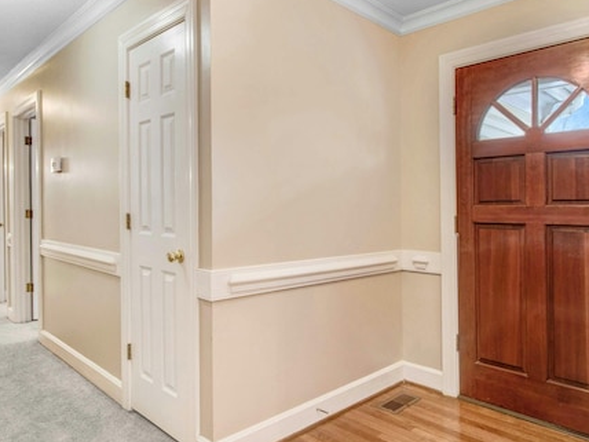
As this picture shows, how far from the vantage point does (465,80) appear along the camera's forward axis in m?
2.56

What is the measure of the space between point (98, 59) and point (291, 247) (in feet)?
6.07

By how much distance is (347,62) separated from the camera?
257 centimetres

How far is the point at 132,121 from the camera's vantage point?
8.23 feet

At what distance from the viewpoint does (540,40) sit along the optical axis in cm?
224

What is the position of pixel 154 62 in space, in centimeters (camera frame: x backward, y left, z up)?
(-234, 76, 87)

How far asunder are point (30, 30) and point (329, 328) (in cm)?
311

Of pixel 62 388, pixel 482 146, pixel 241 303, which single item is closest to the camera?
pixel 241 303

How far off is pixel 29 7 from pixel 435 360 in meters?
3.58

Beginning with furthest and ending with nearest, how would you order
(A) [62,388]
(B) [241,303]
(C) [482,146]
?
(A) [62,388], (C) [482,146], (B) [241,303]

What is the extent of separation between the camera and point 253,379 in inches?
84.2

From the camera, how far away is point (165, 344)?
91.1 inches

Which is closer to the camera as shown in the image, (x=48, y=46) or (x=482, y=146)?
(x=482, y=146)

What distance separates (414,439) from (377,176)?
5.12 ft

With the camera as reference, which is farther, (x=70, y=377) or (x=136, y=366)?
(x=70, y=377)

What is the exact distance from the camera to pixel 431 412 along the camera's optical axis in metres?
2.49

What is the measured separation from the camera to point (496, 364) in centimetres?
249

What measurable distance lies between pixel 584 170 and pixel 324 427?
1.98 meters

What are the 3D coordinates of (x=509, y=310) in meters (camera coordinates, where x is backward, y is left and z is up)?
(-2.41, -1.27, -0.53)

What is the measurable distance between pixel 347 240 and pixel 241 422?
1.15m

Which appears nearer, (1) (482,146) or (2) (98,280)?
(1) (482,146)

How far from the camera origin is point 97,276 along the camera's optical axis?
2989 millimetres

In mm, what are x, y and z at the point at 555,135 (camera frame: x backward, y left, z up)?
(-2188, -1428, 466)
